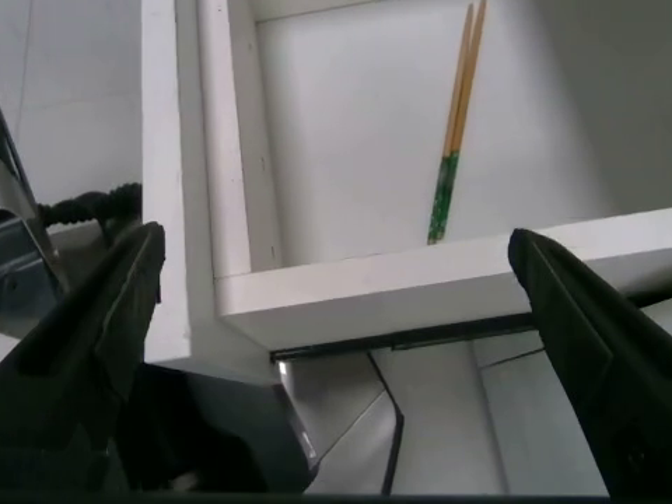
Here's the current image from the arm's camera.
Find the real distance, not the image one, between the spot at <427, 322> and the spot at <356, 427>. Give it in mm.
about 178 millimetres
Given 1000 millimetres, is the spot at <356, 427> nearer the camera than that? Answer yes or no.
yes
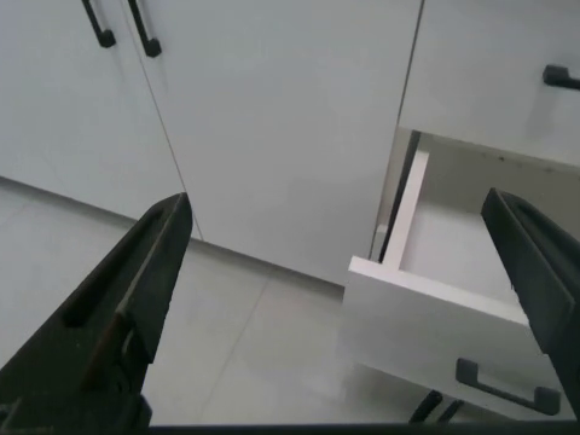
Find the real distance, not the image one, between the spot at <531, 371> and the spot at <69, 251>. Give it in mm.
about 1043 millimetres
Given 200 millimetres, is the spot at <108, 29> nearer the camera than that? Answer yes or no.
no
